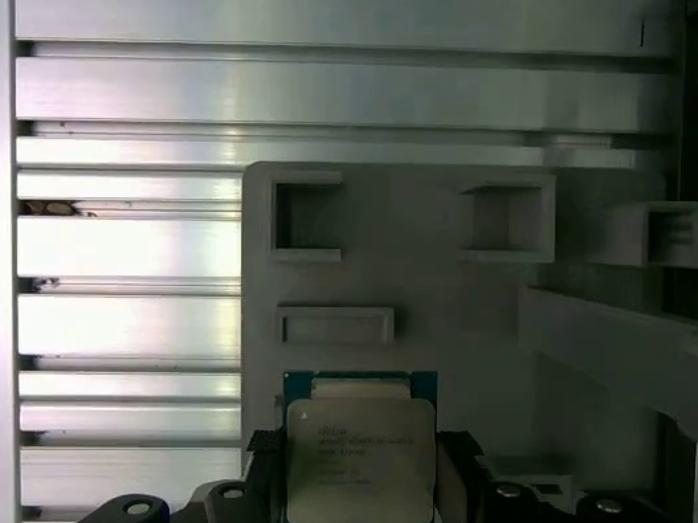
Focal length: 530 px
The cpu seen at (359,460) or the spot at pixel (262,411): which one is farther away from the camera?
The spot at pixel (262,411)

Order the spot at pixel (269,454) and the spot at pixel (270,280) by distance to the camera: which is closest?
The spot at pixel (269,454)

Compute the norm of the vector from the cpu seen at (359,460) to the spot at pixel (384,514).
17mm

